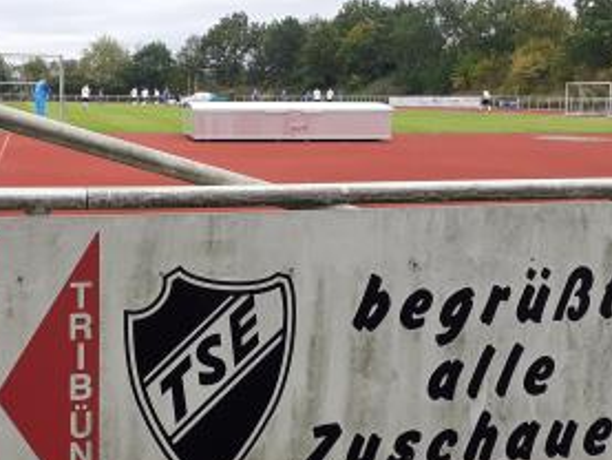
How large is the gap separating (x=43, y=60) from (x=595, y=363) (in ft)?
126

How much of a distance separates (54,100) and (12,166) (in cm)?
3958

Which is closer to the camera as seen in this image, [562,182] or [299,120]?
[562,182]

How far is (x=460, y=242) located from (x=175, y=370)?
96cm

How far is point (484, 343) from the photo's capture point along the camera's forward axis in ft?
10.6

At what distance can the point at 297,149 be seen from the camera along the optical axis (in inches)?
1058

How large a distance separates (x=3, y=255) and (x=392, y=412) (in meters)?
1.29

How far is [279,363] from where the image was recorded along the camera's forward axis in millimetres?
2977

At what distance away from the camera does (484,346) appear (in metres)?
3.23

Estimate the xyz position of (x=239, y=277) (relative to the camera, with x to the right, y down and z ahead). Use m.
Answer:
(-0.19, 0.14, 2.89)

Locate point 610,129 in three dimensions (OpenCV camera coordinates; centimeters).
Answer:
(1199, -397, 4197)

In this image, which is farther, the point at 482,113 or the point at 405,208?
the point at 482,113

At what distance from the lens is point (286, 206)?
294cm

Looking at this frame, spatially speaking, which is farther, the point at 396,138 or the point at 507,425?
the point at 396,138

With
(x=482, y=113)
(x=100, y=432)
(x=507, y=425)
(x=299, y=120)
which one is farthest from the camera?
(x=482, y=113)

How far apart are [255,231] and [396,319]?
544 millimetres

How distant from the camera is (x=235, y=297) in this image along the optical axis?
2890mm

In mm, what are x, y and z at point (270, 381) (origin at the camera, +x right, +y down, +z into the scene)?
(-105, 447, 2977)

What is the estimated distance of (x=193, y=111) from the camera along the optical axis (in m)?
29.3

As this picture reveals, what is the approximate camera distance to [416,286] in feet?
10.2

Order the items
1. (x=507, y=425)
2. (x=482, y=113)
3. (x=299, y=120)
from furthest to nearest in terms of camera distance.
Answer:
(x=482, y=113), (x=299, y=120), (x=507, y=425)

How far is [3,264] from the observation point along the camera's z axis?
264cm

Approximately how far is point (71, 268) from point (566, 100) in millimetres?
69787
